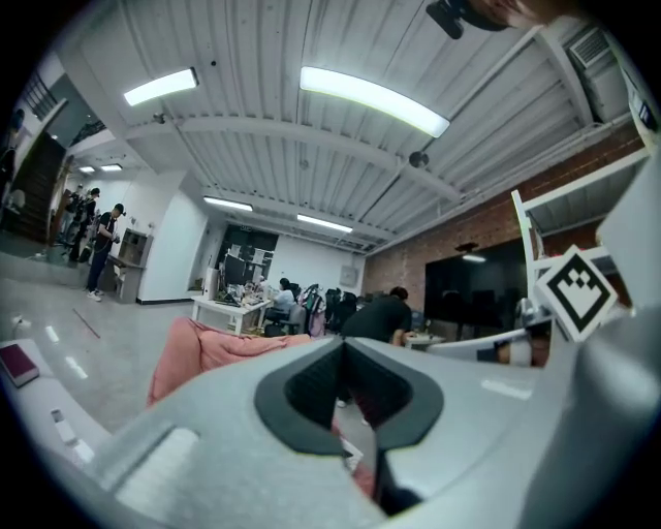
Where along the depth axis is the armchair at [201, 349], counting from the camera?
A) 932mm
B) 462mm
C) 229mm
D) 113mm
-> B) 462mm
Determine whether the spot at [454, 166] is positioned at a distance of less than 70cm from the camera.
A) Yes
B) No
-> B) No
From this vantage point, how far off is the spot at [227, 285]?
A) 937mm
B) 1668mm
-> B) 1668mm
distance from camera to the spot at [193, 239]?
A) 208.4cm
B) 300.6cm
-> B) 300.6cm
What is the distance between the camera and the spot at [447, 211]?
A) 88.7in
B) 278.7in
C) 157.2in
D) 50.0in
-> A) 88.7in
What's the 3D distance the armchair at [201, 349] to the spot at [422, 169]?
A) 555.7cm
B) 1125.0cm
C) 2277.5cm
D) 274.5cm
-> D) 274.5cm
